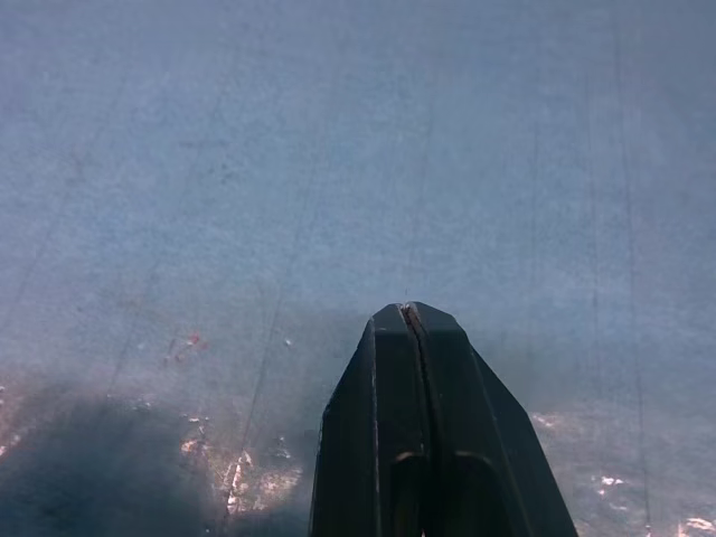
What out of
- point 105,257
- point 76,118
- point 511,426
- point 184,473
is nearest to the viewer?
point 511,426

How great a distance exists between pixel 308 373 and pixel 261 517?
0.118 feet

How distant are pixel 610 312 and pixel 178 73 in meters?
0.167

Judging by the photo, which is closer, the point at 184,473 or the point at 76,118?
the point at 184,473

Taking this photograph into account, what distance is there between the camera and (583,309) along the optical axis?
0.128 meters

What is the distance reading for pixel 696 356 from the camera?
0.123m

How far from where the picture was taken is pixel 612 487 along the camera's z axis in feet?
0.355

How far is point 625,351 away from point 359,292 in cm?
7.6

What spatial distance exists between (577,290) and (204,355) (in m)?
0.109

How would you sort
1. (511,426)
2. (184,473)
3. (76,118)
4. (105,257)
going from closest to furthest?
(511,426), (184,473), (105,257), (76,118)

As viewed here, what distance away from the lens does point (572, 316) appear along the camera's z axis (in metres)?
0.127

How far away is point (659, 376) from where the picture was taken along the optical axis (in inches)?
4.73

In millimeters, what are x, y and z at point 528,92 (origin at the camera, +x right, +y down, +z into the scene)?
(65, -67, 163)

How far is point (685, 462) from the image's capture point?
0.111m

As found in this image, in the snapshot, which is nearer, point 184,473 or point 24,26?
point 184,473

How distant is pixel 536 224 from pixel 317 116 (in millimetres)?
82

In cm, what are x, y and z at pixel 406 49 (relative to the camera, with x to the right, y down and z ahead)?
(2.1, -8.6, 16.9)

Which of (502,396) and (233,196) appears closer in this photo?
(502,396)

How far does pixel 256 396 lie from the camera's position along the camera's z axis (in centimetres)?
11.7

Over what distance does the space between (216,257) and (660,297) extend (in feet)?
0.436

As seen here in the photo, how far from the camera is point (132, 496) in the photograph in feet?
0.355

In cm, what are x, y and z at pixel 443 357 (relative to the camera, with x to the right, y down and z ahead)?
(1.5, 1.4, 7.2)

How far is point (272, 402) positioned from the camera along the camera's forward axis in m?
0.116
